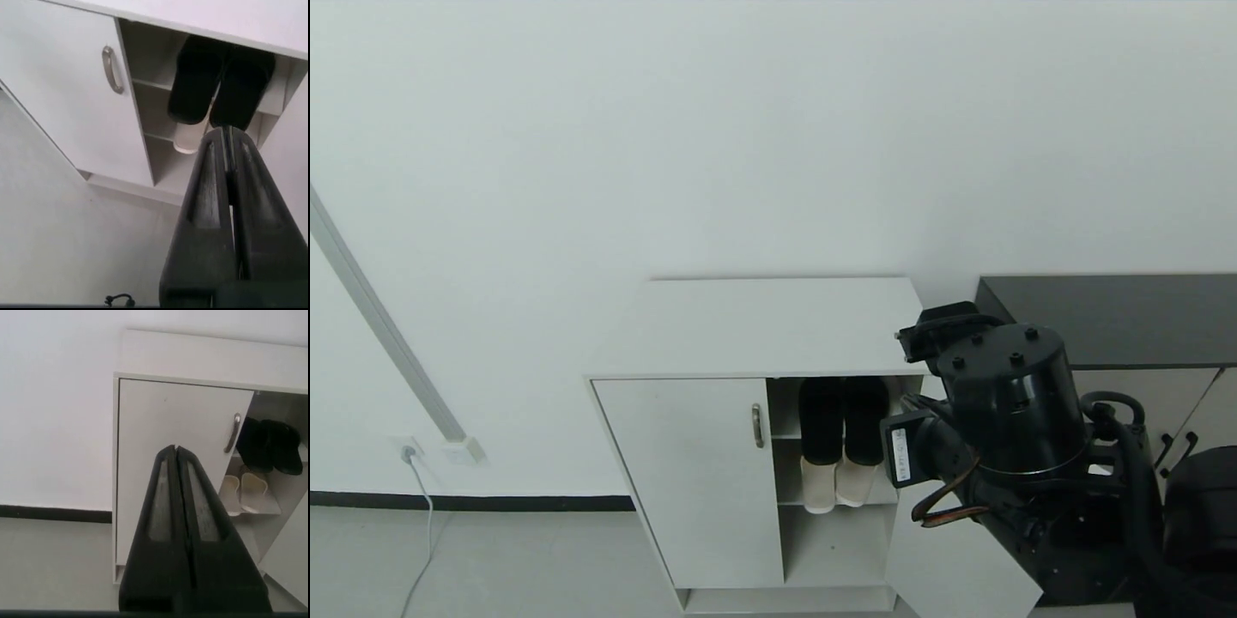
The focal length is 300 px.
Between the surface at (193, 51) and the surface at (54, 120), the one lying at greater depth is the surface at (54, 120).
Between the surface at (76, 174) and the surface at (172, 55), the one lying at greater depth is the surface at (76, 174).
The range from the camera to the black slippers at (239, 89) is 55.4 centimetres.
